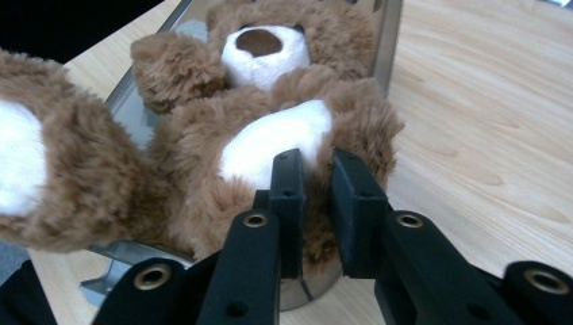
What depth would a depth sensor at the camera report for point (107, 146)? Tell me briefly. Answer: About 5.9 inches from the camera.
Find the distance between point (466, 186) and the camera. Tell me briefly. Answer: Roughly 10.0 inches from the viewpoint.
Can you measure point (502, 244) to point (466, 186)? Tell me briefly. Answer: roughly 2.1 inches
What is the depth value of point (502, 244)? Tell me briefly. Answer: Looks like 9.0 inches.
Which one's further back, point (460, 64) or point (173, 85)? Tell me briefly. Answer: Farther: point (460, 64)
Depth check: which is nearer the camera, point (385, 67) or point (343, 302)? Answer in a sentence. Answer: Point (385, 67) is nearer.
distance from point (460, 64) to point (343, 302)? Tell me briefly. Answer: Straight line: 11.0 inches.
